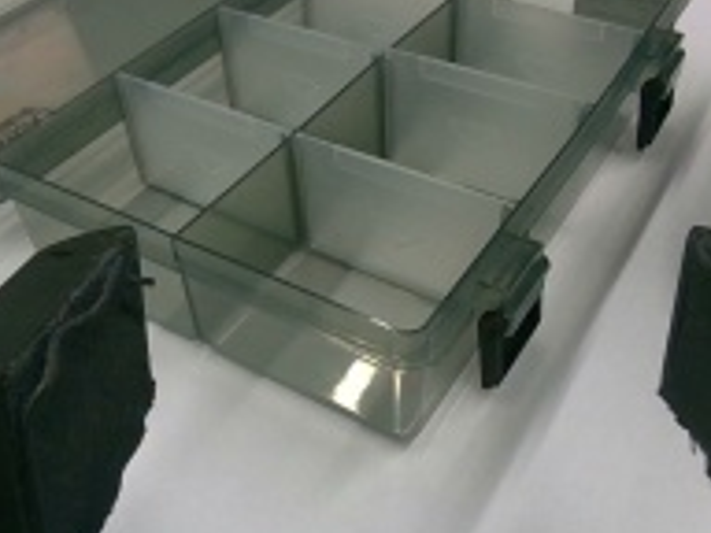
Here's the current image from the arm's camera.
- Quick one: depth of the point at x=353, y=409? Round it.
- The point at x=353, y=409 sits about 19 centimeters away.
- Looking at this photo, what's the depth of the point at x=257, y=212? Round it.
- 22 centimeters from the camera.
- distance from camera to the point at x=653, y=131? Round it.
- I'd estimate 27 centimeters.
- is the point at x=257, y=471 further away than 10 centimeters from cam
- yes
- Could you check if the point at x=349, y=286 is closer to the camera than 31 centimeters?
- yes
